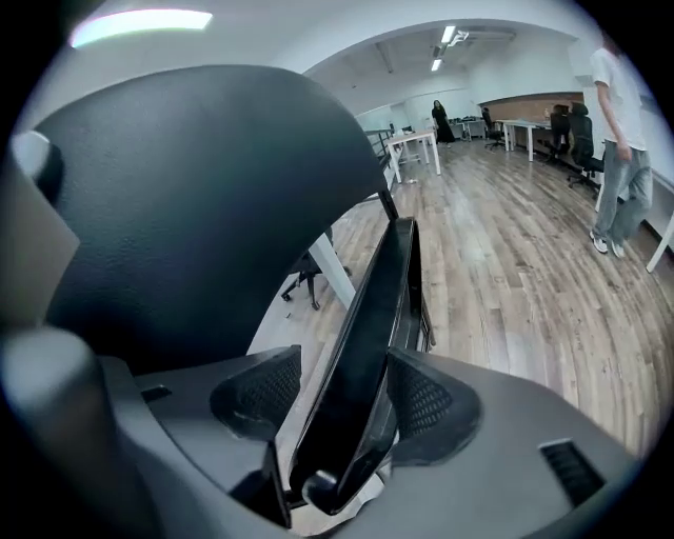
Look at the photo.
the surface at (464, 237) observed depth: 1.10 m
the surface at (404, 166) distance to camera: 3.32 m
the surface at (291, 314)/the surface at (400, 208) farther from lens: the surface at (400, 208)
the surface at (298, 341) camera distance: 1.08 m
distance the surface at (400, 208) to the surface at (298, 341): 1.81 m
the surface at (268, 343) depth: 1.17 m
